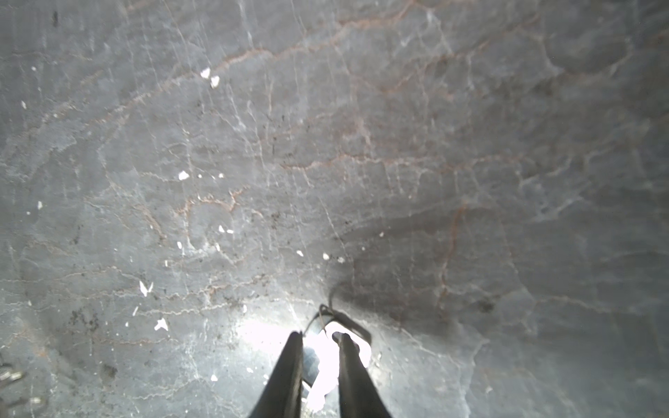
Operator: Say the depth of the keys seen at (327, 364).
Robot: Roughly 0.118 metres
Operator: Next: the surface at (507, 206) or the surface at (339, 314), which is closer to the camera?
Robot: The surface at (507, 206)
Operator: Can you tell if the surface at (45, 157) is closer to the camera than the surface at (542, 343)? Yes or no?
Robot: No
Operator: Is the surface at (549, 317) nearer than 0.04 metres to the camera or not? Yes or no?
Robot: No
